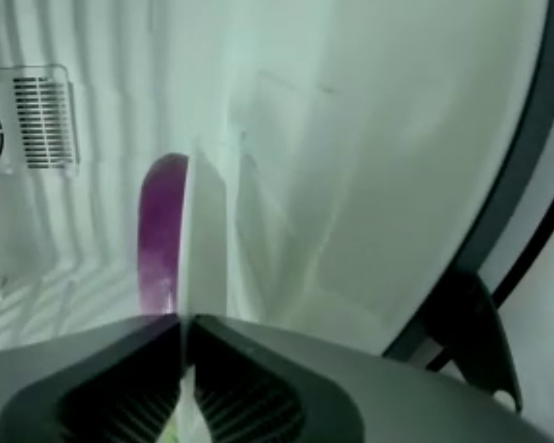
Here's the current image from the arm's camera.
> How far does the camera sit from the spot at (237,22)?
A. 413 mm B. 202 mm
B
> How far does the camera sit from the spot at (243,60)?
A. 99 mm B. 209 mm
B
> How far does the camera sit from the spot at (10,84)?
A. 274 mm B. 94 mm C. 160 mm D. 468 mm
C
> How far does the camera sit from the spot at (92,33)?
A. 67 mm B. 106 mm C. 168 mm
C
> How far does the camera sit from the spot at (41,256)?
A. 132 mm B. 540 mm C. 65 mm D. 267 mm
D
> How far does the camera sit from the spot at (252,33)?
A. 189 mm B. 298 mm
A
